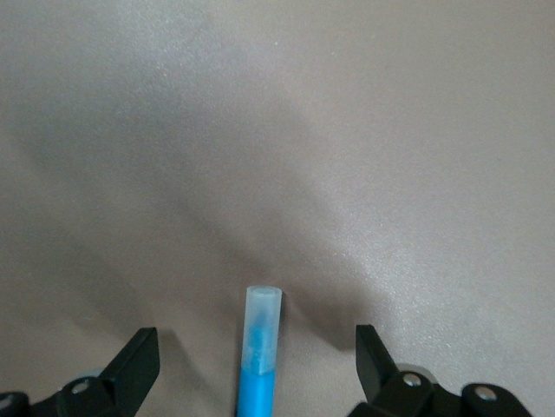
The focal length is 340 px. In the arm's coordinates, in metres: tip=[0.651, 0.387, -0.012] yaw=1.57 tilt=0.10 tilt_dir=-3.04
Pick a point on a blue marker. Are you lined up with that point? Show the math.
Blue marker: pixel (263, 307)
Where the gripper would land: (257, 332)
Gap right in the image ≈ 0.004 m
Gap up in the image ≈ 0.018 m
Image right, in the arm's axes = (cos(yaw), sin(yaw)) = (cos(1.57), sin(1.57)) = (0.001, 1.000)
Image up, in the arm's axes = (-sin(yaw), cos(yaw)) = (-1.000, 0.001)
Move = gap right × image right + gap up × image up = 0.004 × (0.001, 1.000) + 0.018 × (-1.000, 0.001) = (-0.018, 0.004) m
New position = tip + move = (0.651, 0.387) + (-0.018, 0.004) = (0.633, 0.391) m
Length of the move = √((-0.018)² + 0.004²) = 0.018 m
Lined up (within 0.02 m)? 0.018 < 0.02, so yes
